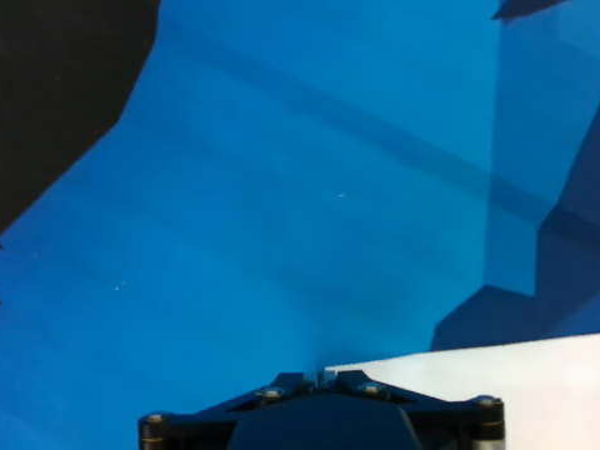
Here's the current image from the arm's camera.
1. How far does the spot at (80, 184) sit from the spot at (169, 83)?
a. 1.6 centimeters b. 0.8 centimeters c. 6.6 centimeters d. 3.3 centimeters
c.
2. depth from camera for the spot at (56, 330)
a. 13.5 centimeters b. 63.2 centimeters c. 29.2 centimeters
c.
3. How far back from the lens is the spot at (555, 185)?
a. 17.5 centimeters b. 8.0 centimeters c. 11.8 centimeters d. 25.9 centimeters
d.
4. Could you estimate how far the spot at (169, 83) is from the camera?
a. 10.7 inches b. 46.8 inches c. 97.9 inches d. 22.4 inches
a.
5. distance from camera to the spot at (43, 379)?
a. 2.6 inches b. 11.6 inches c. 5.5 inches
b.
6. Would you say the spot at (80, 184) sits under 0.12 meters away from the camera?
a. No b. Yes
a.
